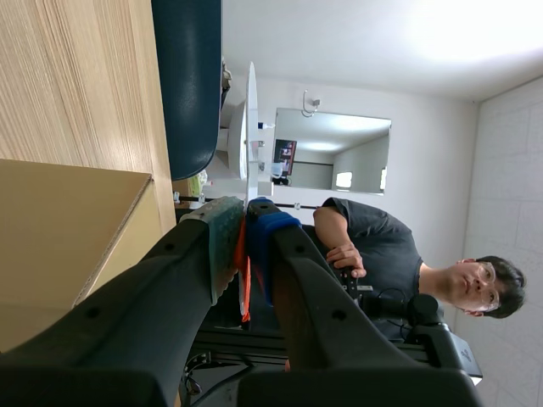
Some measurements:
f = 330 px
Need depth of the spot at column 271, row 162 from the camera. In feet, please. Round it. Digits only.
8
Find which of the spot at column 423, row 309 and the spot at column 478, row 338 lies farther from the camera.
spot at column 478, row 338
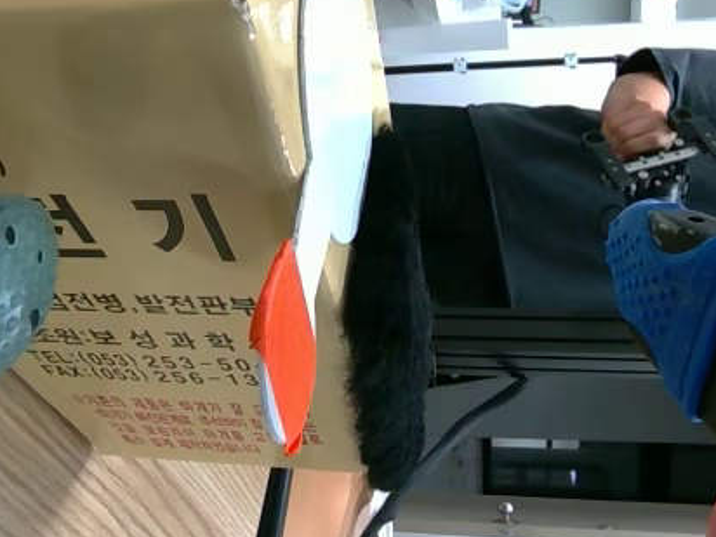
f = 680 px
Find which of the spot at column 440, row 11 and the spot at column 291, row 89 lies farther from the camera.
spot at column 440, row 11
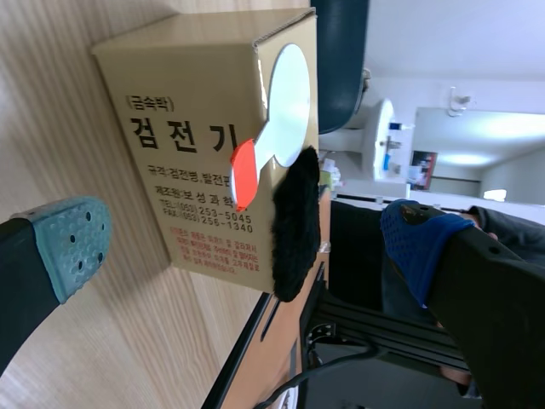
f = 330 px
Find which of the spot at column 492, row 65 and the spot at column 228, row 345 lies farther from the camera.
spot at column 492, row 65
